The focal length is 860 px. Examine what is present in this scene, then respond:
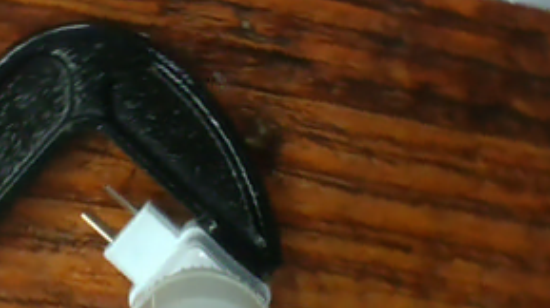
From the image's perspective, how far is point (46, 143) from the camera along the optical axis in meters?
0.333

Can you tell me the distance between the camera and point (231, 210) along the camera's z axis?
34.0cm

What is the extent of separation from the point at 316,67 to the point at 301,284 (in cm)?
9.1

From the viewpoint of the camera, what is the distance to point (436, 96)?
14.16 inches

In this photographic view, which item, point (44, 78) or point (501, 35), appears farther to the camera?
point (501, 35)

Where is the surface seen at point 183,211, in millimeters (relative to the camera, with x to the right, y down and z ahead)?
(-38, 24, 355)

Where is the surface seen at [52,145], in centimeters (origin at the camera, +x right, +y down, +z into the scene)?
(-8.8, -0.3, 33.5)

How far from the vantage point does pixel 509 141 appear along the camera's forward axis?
0.364 meters

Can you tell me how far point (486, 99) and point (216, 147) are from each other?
11.4cm

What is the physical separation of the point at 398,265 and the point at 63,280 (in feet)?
0.457

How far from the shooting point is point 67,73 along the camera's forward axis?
0.334m

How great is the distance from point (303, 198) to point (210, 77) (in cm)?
6.4

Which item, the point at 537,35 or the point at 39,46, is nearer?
the point at 39,46

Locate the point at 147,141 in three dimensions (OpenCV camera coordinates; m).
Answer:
(-0.050, -0.005, 0.337)

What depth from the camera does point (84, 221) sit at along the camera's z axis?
354 mm

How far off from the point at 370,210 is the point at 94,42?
0.435 feet

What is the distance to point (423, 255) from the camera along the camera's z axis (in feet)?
1.204

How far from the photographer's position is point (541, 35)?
0.361 metres

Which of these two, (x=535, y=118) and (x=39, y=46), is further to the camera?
(x=535, y=118)

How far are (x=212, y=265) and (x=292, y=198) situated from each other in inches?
2.23

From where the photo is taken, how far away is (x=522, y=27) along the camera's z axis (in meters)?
0.359
